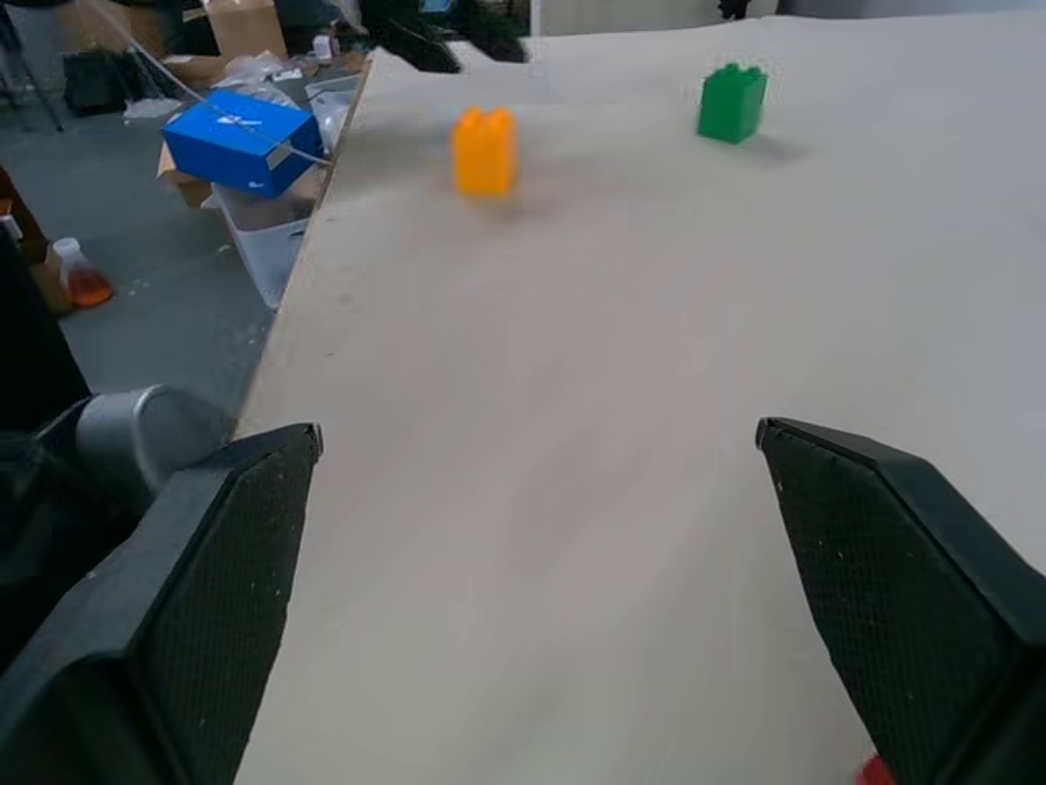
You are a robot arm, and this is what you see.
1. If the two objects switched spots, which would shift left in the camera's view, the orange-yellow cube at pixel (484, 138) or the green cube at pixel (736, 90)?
the green cube
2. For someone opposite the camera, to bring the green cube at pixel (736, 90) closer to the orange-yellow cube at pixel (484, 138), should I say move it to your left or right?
right
